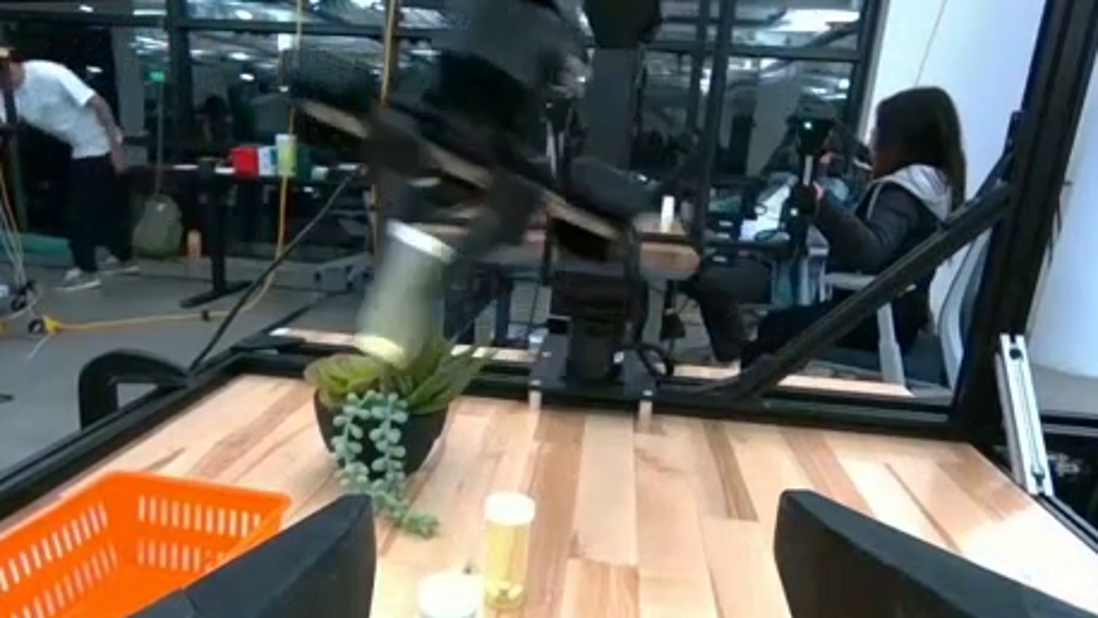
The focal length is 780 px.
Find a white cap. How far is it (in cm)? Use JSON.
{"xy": [451, 588], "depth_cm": 33.9}
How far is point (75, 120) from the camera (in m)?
3.665
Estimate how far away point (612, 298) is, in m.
0.734
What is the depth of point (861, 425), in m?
0.753
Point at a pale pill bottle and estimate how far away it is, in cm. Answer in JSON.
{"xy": [511, 506], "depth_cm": 42.1}
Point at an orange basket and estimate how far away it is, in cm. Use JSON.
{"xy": [142, 530], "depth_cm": 43.0}
